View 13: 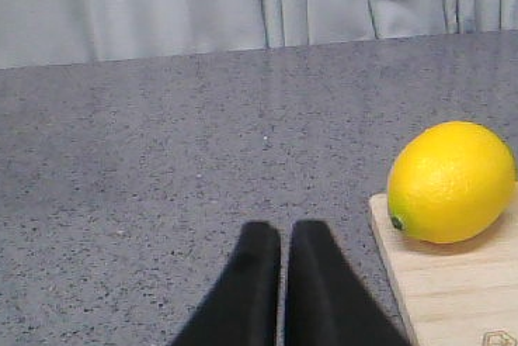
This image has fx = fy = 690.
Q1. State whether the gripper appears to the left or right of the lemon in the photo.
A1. left

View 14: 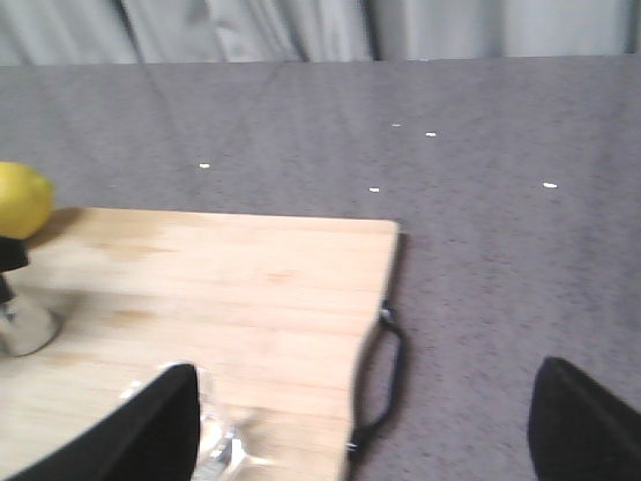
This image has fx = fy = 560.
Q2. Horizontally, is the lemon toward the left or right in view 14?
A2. left

